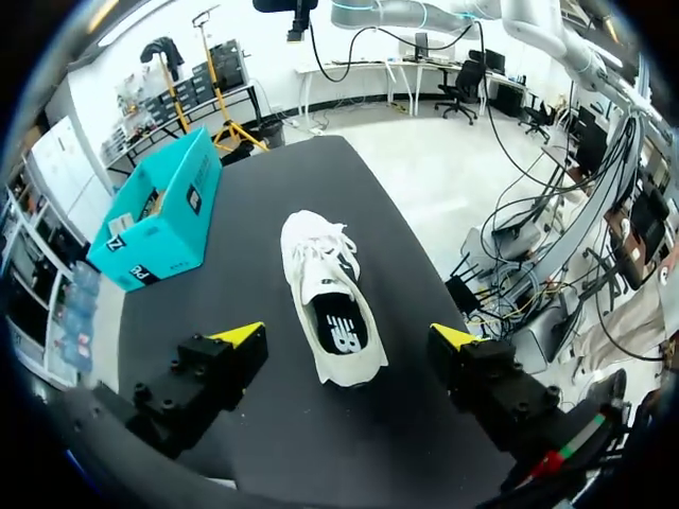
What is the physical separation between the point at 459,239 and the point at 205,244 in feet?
4.412

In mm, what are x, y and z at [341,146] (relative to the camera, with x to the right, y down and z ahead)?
(-9, -301, 606)

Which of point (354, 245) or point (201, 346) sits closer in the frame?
point (201, 346)

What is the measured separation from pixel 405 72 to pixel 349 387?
3.535m

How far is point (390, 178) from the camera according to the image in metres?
1.688

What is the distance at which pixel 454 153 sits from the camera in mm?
1914

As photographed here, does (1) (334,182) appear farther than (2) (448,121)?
No

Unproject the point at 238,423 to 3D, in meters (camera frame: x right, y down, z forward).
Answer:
(-0.152, 0.248, 0.219)

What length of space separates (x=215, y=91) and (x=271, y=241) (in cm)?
236.3

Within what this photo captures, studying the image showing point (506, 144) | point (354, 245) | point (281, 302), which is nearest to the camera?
point (281, 302)

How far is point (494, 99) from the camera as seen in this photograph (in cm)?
282.9

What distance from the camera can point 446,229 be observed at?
1339 millimetres

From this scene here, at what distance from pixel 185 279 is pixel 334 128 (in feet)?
8.105

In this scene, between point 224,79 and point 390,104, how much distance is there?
234.9 centimetres

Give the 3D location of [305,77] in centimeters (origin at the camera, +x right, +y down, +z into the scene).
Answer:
(-48.8, -214.0, 214.8)

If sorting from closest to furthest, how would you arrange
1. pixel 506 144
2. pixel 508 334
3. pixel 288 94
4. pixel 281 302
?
pixel 281 302
pixel 508 334
pixel 506 144
pixel 288 94

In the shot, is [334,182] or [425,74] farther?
[425,74]

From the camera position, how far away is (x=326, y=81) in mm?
2403

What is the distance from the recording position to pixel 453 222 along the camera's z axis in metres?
1.371

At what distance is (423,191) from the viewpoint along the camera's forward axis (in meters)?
1.572

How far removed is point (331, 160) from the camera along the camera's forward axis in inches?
22.16

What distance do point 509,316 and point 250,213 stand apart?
1125 millimetres

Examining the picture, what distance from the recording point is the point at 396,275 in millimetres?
351
